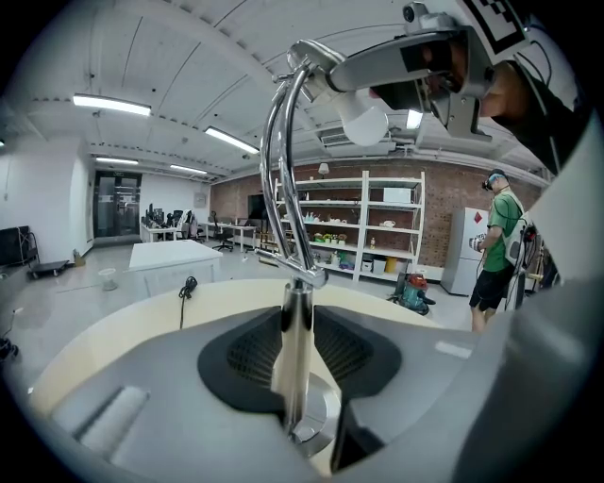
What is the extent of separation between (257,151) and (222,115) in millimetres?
1066

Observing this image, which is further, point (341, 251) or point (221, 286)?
point (341, 251)

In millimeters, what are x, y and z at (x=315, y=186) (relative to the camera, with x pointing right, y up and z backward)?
(421, 1225, -3124)

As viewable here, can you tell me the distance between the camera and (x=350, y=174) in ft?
9.962

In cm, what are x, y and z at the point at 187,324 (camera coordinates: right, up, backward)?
(-29.4, -22.9, -28.8)

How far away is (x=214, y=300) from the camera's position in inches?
16.87

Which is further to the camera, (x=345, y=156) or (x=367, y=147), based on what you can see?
(x=345, y=156)

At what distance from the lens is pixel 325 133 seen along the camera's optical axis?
2.429 m

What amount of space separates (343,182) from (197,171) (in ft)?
15.137

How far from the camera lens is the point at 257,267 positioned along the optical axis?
2955mm

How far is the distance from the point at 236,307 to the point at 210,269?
0.667 metres

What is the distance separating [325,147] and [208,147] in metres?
3.128

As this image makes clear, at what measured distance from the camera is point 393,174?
256.0cm

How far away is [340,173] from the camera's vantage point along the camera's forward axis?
316.2cm

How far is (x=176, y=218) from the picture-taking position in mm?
3301

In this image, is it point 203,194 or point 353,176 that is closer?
point 353,176

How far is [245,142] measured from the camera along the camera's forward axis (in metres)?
2.505

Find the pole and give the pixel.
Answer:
(295, 311)
